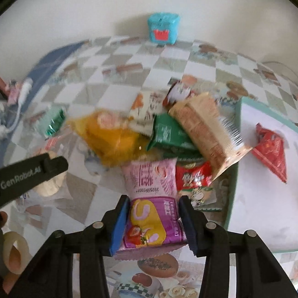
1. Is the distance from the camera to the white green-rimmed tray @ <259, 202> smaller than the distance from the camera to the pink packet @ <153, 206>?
No
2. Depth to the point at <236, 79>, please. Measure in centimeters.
The point at <236, 79> sits about 24.7 cm away.
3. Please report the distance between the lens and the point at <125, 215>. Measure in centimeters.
Approximately 9.5 cm.
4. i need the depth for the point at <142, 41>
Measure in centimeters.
Estimated at 33.5 cm.
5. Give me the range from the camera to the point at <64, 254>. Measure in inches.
Estimated at 2.0 in.
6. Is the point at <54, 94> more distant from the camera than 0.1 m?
Yes
